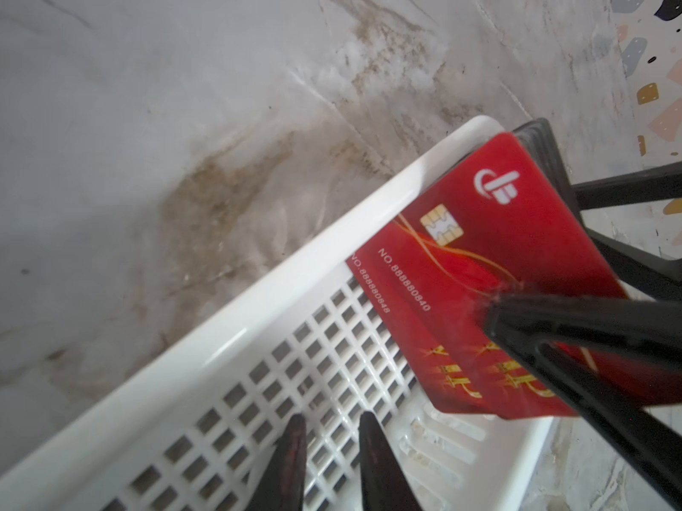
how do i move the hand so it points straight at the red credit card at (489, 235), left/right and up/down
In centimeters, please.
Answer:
4.1 to the right, 6.1 up
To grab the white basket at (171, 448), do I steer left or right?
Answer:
left
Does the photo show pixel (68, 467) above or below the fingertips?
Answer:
below
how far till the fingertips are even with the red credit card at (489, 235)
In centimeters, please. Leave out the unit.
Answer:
0.9
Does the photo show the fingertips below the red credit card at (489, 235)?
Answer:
yes
